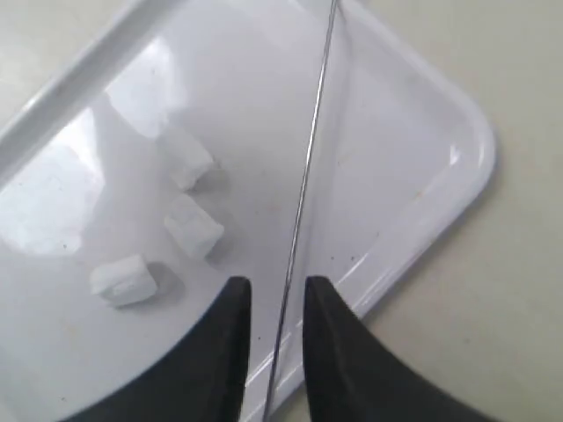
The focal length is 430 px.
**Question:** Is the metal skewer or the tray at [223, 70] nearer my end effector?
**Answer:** the metal skewer

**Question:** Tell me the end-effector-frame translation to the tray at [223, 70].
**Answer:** 28 mm left, 52 mm up, 138 mm forward

